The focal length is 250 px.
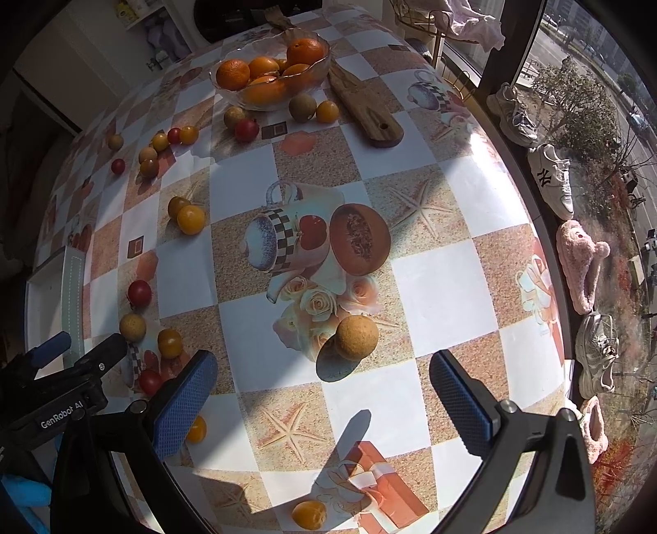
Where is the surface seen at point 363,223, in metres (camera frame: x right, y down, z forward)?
(0.029, -0.040, 0.172)

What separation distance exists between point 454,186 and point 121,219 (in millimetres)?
331

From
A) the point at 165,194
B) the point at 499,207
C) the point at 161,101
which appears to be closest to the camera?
the point at 499,207

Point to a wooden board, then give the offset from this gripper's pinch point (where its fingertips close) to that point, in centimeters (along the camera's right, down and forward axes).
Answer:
(366,107), offset (3.8, -19.0, 5.5)

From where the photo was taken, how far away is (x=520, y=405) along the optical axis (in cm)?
12.3

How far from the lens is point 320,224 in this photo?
0.578 feet

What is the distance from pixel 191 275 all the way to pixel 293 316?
91 mm

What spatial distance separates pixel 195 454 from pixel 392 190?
263 mm

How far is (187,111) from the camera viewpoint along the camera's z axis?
235mm

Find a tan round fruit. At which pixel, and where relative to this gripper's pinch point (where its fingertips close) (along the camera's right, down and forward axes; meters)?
(356,338), offset (0.018, -0.004, 0.007)

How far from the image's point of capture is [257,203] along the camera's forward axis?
7.37 inches

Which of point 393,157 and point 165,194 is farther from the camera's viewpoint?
point 165,194

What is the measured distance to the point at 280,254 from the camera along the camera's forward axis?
17.5 centimetres

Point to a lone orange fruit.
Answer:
(308, 515)

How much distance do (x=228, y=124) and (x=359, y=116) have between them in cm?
12.2

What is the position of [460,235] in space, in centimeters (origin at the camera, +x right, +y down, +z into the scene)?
(9.7, -3.1, 15.7)

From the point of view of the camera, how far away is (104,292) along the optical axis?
19.6 centimetres

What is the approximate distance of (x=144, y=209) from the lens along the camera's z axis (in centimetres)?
20.8

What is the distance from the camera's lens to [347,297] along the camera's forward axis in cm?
16.3

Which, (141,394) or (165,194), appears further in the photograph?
(165,194)
